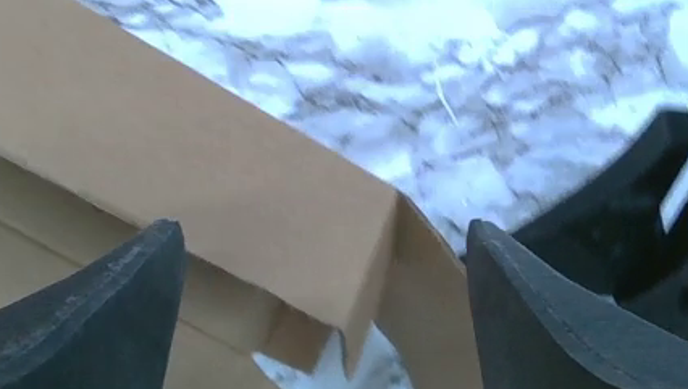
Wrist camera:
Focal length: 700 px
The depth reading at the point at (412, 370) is thirty centimetres.
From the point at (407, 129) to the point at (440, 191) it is three centimetres.
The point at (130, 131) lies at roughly nineteen centimetres from the camera.
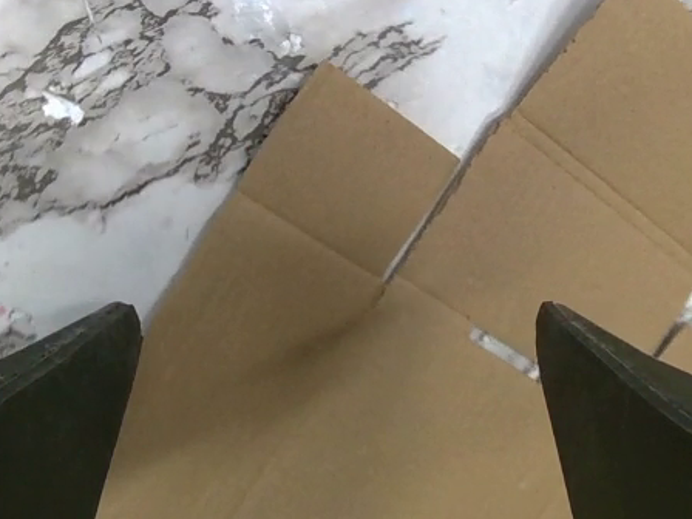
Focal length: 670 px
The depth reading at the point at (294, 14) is sixteen centimetres.
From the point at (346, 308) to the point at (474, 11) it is nine centimetres.
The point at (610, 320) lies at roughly twenty-one centimetres from the camera.
